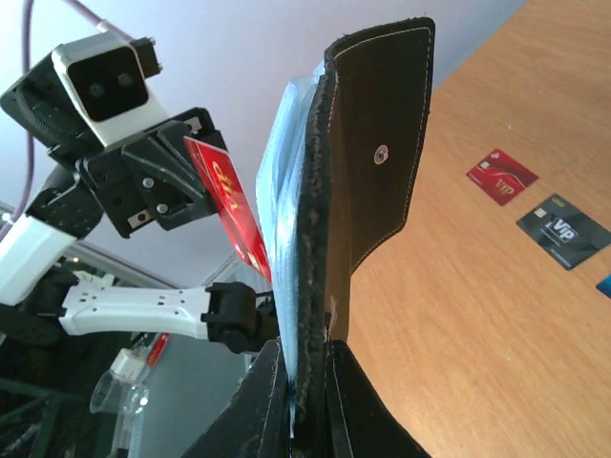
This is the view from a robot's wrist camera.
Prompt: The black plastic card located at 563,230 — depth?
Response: That's 39.9 cm.

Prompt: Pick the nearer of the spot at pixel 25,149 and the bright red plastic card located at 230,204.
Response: The closer one is the bright red plastic card located at 230,204.

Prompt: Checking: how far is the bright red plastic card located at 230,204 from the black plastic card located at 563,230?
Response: The distance is about 37.2 cm.

